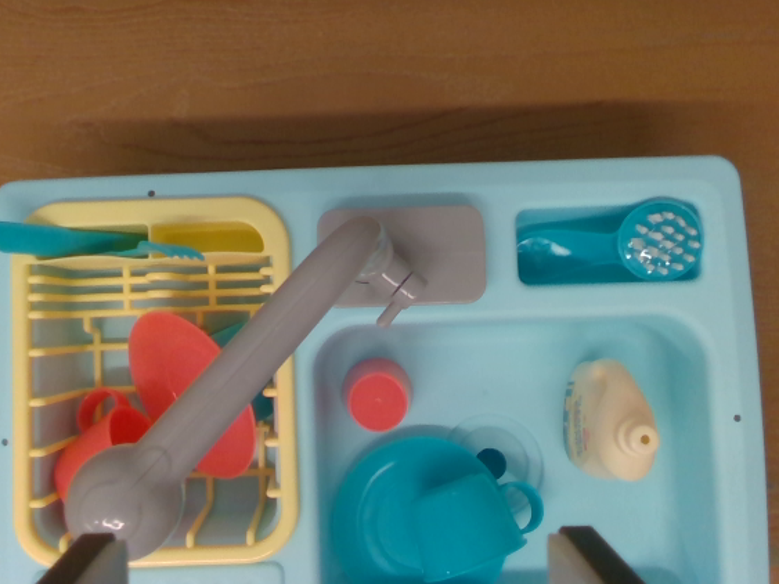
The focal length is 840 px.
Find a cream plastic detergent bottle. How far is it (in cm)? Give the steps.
Location: (609, 418)
Edge pixels: (611, 360), (611, 479)
Apparent size = 479 − 360 = 119 px
Physical size ≈ 6.1 cm
Distance = focal length × physical size ÷ apparent size = 840 × 6.1 ÷ 119 = 43.1 cm
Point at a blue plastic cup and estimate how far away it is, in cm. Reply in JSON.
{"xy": [468, 521], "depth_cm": 43.3}
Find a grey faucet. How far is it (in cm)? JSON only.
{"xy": [233, 377], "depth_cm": 25.5}
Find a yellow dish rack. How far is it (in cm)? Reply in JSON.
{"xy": [49, 377], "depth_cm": 44.5}
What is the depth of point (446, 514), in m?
0.437
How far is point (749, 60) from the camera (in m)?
0.531
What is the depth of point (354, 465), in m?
0.484
